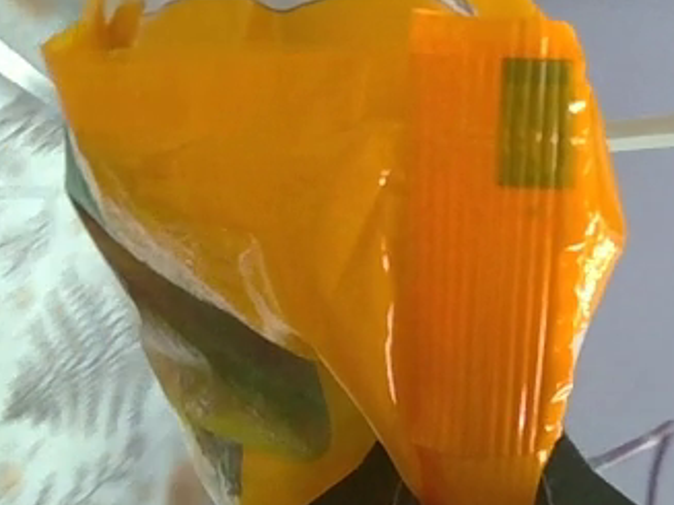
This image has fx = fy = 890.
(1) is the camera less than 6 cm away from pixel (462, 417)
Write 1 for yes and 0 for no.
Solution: 0
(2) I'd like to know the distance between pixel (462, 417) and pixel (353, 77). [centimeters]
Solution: approximately 3.9 cm
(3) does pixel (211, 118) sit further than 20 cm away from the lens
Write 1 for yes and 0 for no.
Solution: 0
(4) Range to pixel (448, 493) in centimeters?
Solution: approximately 9.9 cm
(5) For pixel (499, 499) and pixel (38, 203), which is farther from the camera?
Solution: pixel (38, 203)
